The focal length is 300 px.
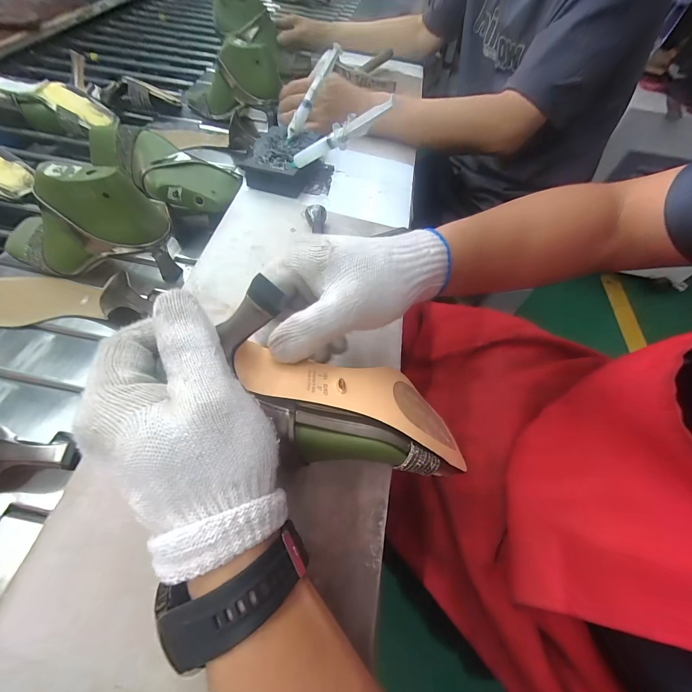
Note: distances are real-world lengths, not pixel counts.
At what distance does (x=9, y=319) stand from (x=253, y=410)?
16.31 inches

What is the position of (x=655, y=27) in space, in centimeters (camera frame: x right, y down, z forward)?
(51.0, -52.6, 49.8)

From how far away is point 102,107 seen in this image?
590 millimetres

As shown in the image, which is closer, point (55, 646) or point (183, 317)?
point (183, 317)

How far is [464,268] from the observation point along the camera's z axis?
0.876 ft

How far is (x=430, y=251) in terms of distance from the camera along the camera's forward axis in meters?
0.226

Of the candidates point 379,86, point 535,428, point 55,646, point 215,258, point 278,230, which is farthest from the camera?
point 379,86

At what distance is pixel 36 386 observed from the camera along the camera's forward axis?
0.325m

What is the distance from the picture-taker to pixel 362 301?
203mm

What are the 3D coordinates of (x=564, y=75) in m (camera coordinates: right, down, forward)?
(0.324, -0.401, 0.448)

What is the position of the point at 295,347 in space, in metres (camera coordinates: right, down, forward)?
(-0.033, 0.001, 0.196)

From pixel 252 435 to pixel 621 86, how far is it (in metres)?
0.885

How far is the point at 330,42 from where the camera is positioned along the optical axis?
2.693 ft

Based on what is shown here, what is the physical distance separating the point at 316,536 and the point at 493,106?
0.630 metres

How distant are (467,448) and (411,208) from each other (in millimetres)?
345

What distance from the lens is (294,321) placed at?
20.0 centimetres

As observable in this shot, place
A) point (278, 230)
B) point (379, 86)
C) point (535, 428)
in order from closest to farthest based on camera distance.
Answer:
1. point (535, 428)
2. point (278, 230)
3. point (379, 86)

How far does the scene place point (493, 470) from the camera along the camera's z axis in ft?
1.060

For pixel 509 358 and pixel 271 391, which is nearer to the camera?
pixel 271 391

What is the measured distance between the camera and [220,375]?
0.491 feet

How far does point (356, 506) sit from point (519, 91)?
0.627 m

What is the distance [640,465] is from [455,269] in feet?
0.582

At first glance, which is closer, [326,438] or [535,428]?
[326,438]
